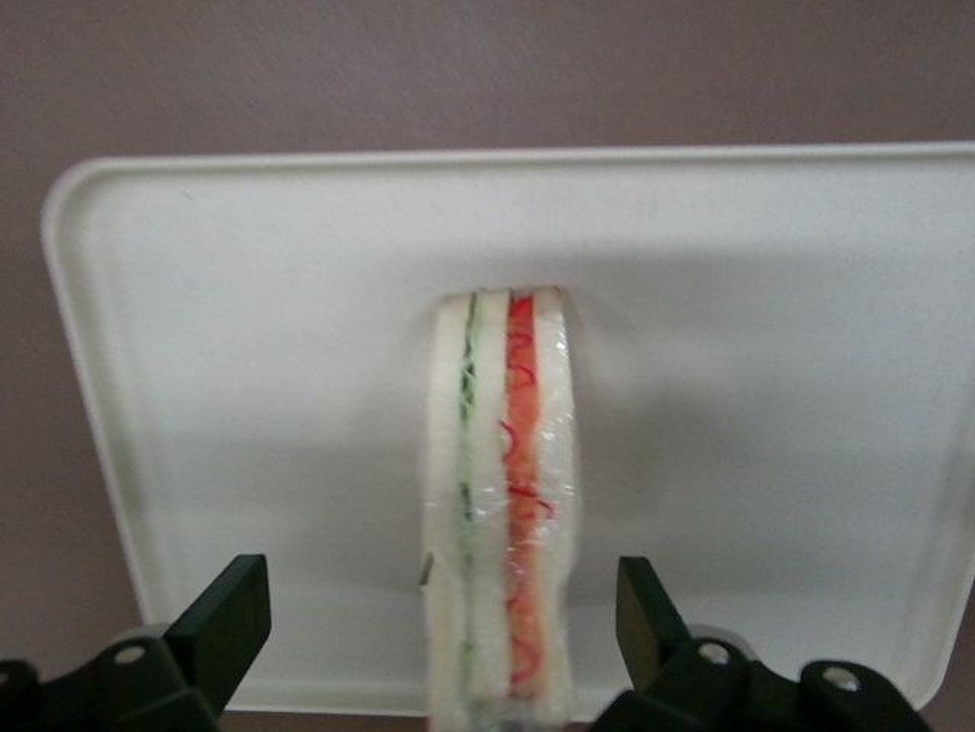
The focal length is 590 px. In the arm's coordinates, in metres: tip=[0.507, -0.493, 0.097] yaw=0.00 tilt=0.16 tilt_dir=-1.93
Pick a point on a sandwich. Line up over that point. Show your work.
Sandwich: pixel (501, 505)
Going straight down, the gripper lands at: (454, 530)
Offset right in the picture ≈ 0.015 m
Offset up in the picture ≈ 0.007 m
Picture right, in the arm's axes = (cos(yaw), sin(yaw)) = (cos(0.00), sin(0.00)) = (1.000, 0.000)
Picture up, in the arm's axes = (-sin(yaw), cos(yaw)) = (0.000, 1.000)
Move = offset right × picture right + offset up × picture up = 0.015 × (1.000, 0.000) + 0.007 × (0.000, 1.000) = (0.015, 0.007) m
New position = tip + move = (0.507, -0.493) + (0.015, 0.007) = (0.522, -0.486) m
Distance to move = √(0.015² + 0.007²) = 0.017 m
Lined up already (within 0.02 m)? 0.017 < 0.02, so yes
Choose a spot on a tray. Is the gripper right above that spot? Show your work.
Tray: pixel (230, 383)
Going straight down, the gripper lands at: (454, 530)
Offset right in the picture ≈ -0.104 m
Offset up in the picture ≈ 0.019 m
Picture right, in the arm's axes = (cos(yaw), sin(yaw)) = (cos(0.00), sin(0.00)) = (1.000, 0.000)
Picture up, in the arm's axes = (-sin(yaw), cos(yaw)) = (0.000, 1.000)
Move = offset right × picture right + offset up × picture up = -0.104 × (1.000, 0.000) + 0.019 × (0.000, 1.000) = (-0.104, 0.019) m
New position = tip + move = (0.507, -0.493) + (-0.104, 0.019) = (0.403, -0.474) m
Distance to move = √((-0.104)² + 0.019²) = 0.106 m
Lined up (within 0.02 m)? 0.106 ≥ 0.02, so no
